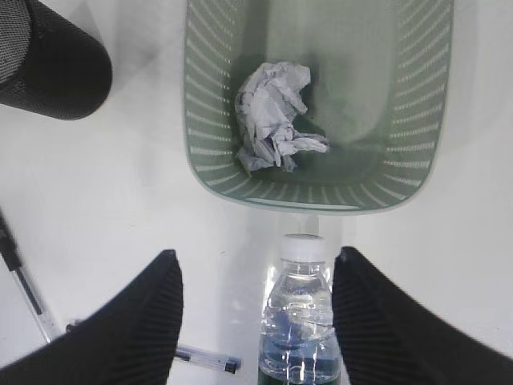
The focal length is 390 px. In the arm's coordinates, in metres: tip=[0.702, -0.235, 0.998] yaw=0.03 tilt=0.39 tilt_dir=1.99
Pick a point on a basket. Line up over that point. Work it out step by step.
Basket: at (209, 120)
Spot straight below the gripper: (282, 204)
Gap right in the picture ≈ -0.053 m
Gap up in the picture ≈ 0.055 m
Picture right, in the arm's axes = (cos(yaw), sin(yaw)) = (cos(0.03), sin(0.03)) = (1.000, 0.030)
Picture up, in the arm's axes = (-sin(yaw), cos(yaw)) = (-0.030, 1.000)
Move = gap right · picture right + gap up · picture up = -0.053 · (1.000, 0.030) + 0.055 · (-0.030, 1.000) = (-0.055, 0.053) m
New position = tip + move = (0.702, -0.235) + (-0.055, 0.053) = (0.647, -0.182) m
Length of the move = √((-0.055)² + 0.053²) = 0.076 m
Already lined up (within 0.02 m)? 0.076 ≥ 0.02, so no
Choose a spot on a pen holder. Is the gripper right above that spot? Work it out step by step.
Pen holder: at (47, 68)
Spot straight below the gripper: (282, 204)
Gap right in the picture ≈ -0.159 m
Gap up in the picture ≈ 0.089 m
Picture right, in the arm's axes = (cos(yaw), sin(yaw)) = (cos(0.03), sin(0.03)) = (1.000, 0.030)
Picture up, in the arm's axes = (-sin(yaw), cos(yaw)) = (-0.030, 1.000)
Move = gap right · picture right + gap up · picture up = -0.159 · (1.000, 0.030) + 0.089 · (-0.030, 1.000) = (-0.162, 0.084) m
New position = tip + move = (0.702, -0.235) + (-0.162, 0.084) = (0.540, -0.151) m
Length of the move = √((-0.162)² + 0.084²) = 0.182 m
Lined up (within 0.02 m)? 0.182 ≥ 0.02, so no
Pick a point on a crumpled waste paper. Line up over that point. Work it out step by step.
Crumpled waste paper: at (272, 119)
Spot straight below the gripper: (282, 204)
Gap right in the picture ≈ -0.008 m
Gap up in the picture ≈ 0.056 m
Picture right, in the arm's axes = (cos(yaw), sin(yaw)) = (cos(0.03), sin(0.03)) = (1.000, 0.030)
Picture up, in the arm's axes = (-sin(yaw), cos(yaw)) = (-0.030, 1.000)
Move = gap right · picture right + gap up · picture up = -0.008 · (1.000, 0.030) + 0.056 · (-0.030, 1.000) = (-0.010, 0.056) m
New position = tip + move = (0.702, -0.235) + (-0.010, 0.056) = (0.692, -0.179) m
Length of the move = √((-0.010)² + 0.056²) = 0.057 m
Already lined up (within 0.02 m)? 0.057 ≥ 0.02, so no
